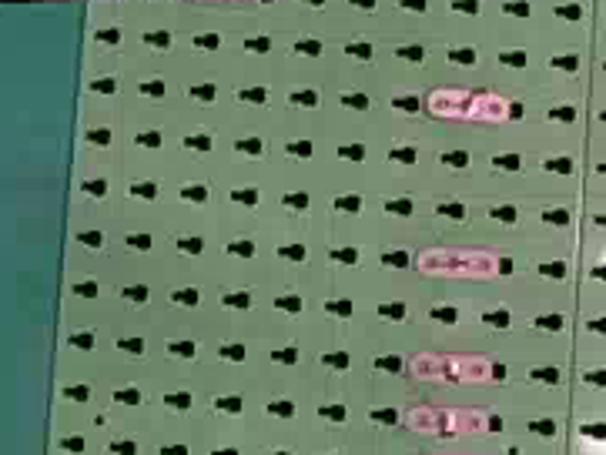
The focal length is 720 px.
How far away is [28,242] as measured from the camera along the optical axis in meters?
0.71

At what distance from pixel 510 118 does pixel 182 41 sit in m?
0.33

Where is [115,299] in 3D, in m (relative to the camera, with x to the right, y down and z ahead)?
(-0.175, 0.070, 0.746)

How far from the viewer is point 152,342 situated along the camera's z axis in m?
0.73

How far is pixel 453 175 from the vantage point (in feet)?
2.23

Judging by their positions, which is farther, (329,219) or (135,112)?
(135,112)

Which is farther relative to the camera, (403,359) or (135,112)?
(135,112)

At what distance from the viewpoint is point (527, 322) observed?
654mm

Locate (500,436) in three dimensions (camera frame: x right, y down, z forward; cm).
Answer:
(18.5, 19.7, 65.3)

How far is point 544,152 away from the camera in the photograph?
2.169ft

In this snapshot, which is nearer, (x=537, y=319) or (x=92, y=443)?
(x=537, y=319)

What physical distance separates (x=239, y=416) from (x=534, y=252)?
1.053ft

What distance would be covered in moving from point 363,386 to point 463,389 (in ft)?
0.31

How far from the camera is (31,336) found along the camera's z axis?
0.72 metres

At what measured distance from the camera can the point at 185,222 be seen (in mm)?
736

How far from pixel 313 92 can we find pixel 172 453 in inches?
15.17

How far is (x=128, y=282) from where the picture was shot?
743 mm

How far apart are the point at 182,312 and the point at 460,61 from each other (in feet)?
1.20

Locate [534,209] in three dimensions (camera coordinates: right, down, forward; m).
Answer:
(0.218, -0.018, 0.660)

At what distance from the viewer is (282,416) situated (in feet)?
2.30

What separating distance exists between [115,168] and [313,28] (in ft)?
0.77
